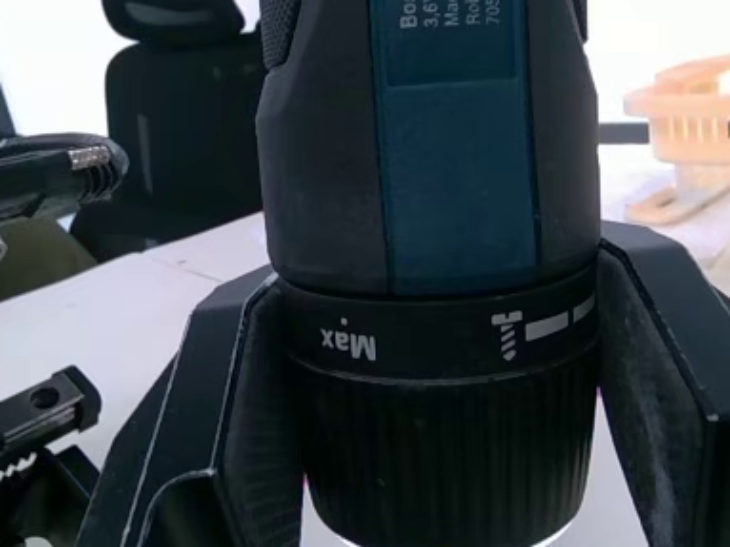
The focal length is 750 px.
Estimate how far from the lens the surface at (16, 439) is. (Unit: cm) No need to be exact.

14cm

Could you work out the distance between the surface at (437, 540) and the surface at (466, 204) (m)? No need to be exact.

0.04m

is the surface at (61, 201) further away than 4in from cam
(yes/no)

yes

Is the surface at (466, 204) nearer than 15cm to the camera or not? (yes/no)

yes

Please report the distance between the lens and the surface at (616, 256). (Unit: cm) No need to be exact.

8cm

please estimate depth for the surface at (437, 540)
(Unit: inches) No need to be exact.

3in

